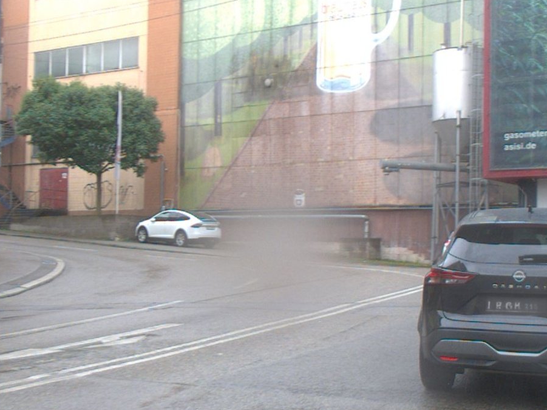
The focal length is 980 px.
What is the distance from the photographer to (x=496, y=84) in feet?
121

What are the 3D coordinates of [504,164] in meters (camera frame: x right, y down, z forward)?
(8.46, -1.42, 36.46)

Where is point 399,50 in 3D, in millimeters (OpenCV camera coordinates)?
(6219, -7272, 48698)

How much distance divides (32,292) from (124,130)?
98.2ft

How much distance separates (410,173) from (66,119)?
17441 millimetres

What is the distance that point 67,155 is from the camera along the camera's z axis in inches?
1988

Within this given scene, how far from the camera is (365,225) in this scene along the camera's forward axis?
48.9 m

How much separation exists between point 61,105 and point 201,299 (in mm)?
34168

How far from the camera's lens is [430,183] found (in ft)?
156

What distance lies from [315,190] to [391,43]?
8.03 meters

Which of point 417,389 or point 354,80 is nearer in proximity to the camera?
point 417,389

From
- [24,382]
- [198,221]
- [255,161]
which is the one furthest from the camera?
[255,161]

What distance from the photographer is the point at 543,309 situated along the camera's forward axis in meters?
7.73

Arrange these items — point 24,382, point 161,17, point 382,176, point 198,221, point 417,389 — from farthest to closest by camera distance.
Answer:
point 161,17, point 382,176, point 198,221, point 24,382, point 417,389

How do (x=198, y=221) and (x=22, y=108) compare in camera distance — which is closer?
(x=198, y=221)

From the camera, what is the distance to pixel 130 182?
57726 mm

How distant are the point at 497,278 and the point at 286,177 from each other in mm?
44272

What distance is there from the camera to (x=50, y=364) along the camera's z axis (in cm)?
1044

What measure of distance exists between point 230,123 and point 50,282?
103 feet

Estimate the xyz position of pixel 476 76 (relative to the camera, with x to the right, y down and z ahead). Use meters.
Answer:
(8.87, -5.34, 43.27)

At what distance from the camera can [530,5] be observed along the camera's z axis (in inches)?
1428

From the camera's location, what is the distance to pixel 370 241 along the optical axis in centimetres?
4752

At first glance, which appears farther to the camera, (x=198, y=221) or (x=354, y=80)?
(x=354, y=80)
